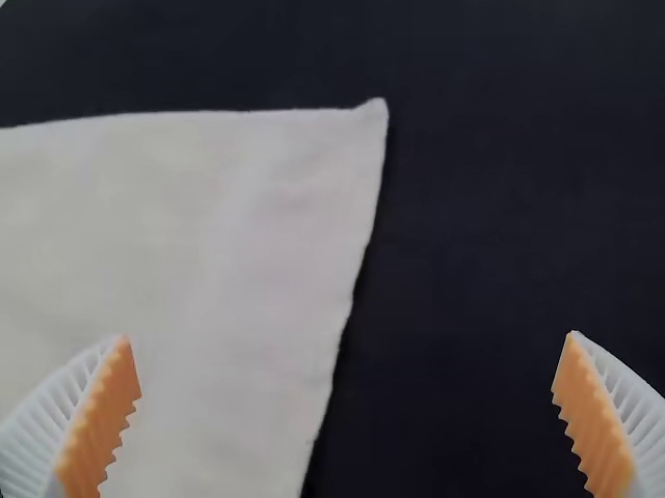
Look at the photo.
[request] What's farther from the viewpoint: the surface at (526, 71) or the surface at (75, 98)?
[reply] The surface at (75, 98).
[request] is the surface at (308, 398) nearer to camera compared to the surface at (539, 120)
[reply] Yes.
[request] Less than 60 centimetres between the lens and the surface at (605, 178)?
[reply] Yes.
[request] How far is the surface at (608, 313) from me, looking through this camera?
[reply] 23.0 centimetres.
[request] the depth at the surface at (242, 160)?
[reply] 32.4 centimetres.
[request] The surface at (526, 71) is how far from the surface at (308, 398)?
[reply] 23.5 centimetres.
